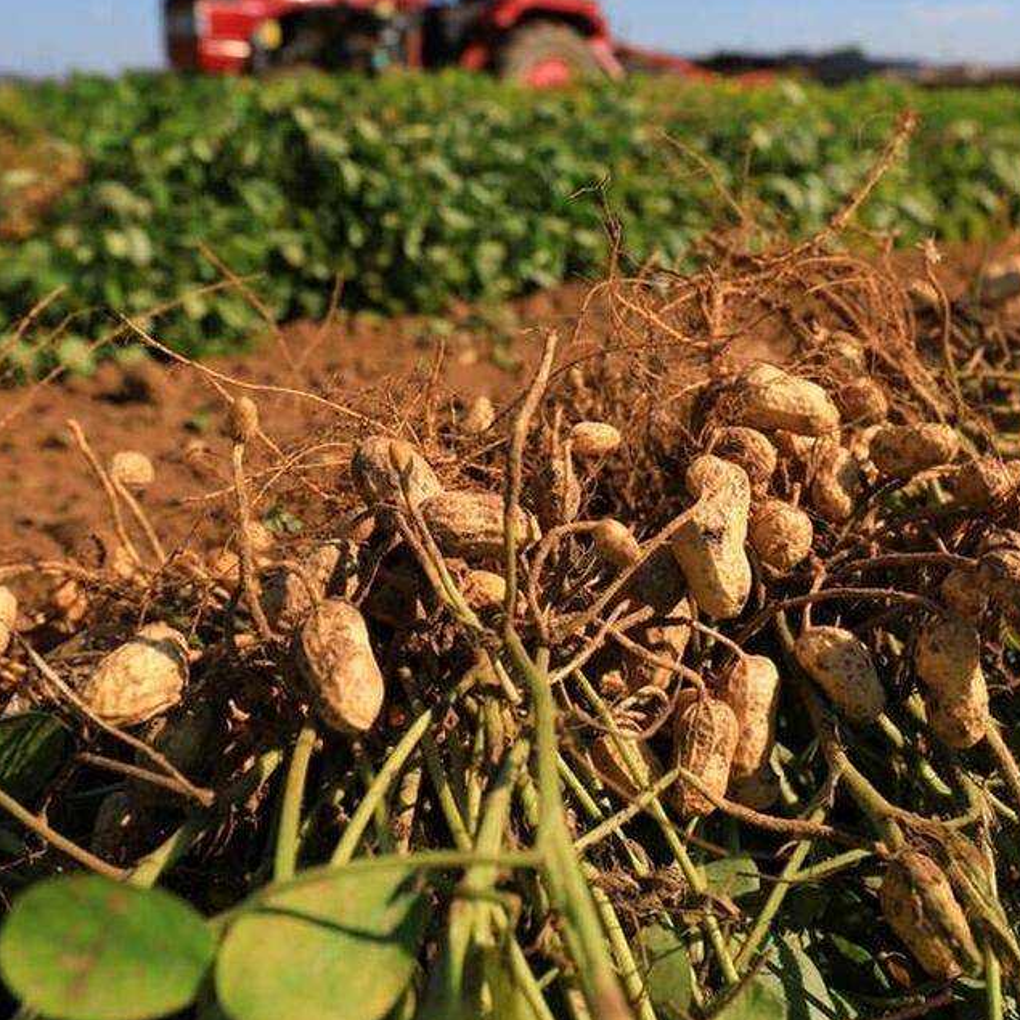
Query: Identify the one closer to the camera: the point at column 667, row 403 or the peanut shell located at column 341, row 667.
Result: the peanut shell located at column 341, row 667
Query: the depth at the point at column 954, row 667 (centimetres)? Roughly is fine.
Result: 32 cm
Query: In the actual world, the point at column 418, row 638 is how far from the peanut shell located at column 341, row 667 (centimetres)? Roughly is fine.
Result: 2 cm
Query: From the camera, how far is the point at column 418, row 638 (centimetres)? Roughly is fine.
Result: 32 cm
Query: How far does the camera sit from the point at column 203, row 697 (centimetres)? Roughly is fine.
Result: 32 cm
